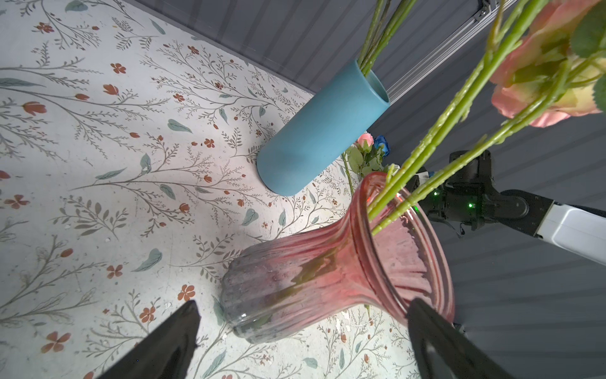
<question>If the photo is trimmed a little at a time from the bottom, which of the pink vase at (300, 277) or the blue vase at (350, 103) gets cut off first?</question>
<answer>the pink vase</answer>
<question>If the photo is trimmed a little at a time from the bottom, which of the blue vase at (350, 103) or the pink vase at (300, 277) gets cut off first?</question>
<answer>the pink vase</answer>
